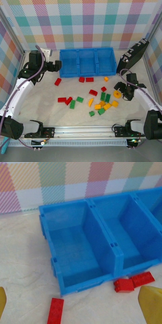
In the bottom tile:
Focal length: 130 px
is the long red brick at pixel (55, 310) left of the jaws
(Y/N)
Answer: Y
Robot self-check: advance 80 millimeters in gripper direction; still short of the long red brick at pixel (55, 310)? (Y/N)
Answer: Y
